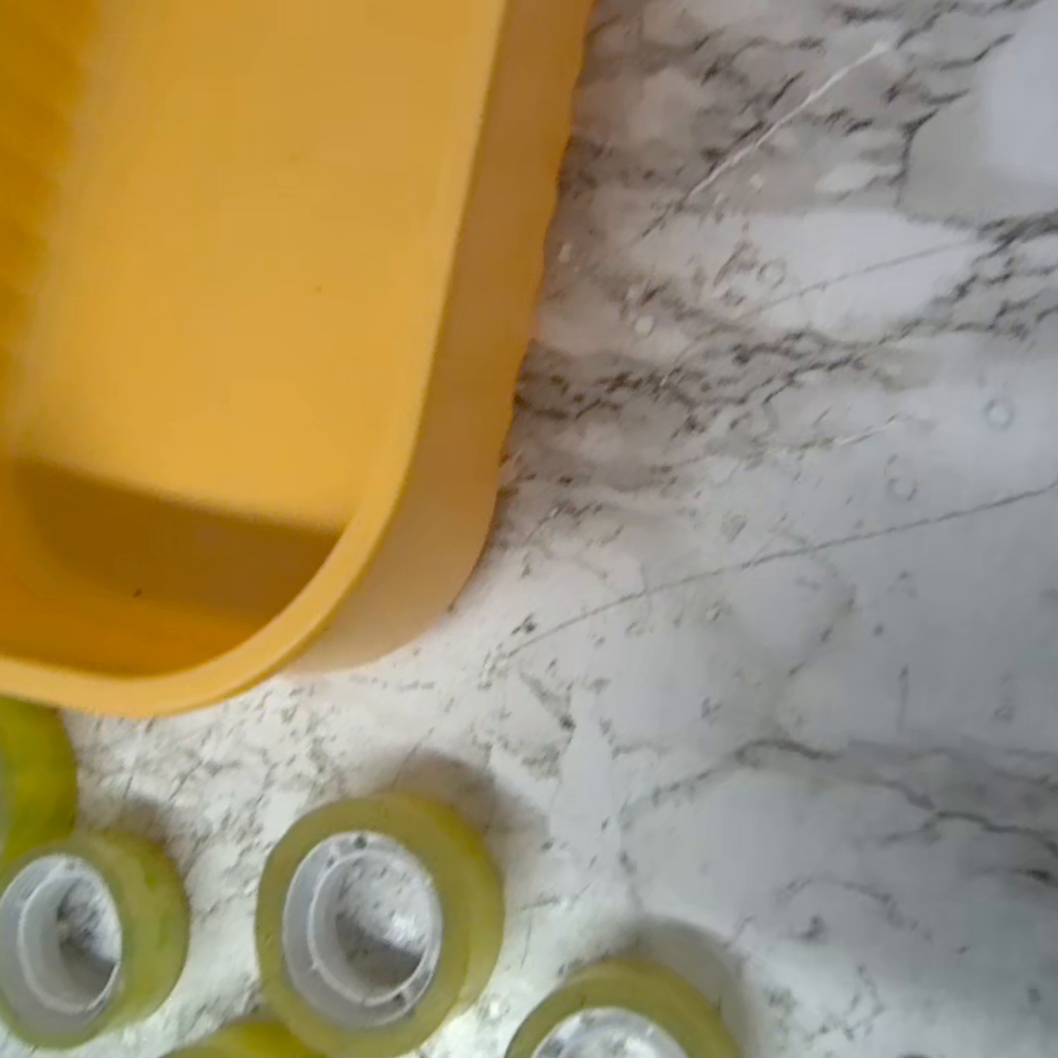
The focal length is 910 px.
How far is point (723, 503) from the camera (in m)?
0.193
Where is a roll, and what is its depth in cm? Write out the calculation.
Position in the image: (376, 905)
Opposite edges: (257, 951), (502, 904)
Size in pixels = √((502 - 257)² + (951 - 904)²) = 249 px
Actual size ≈ 5.2 cm
Depth = focal length × actual size / size in pixels = 910 × 5.2 / 249 = 19.0 cm
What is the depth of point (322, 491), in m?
0.216
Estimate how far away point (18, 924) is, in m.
0.211
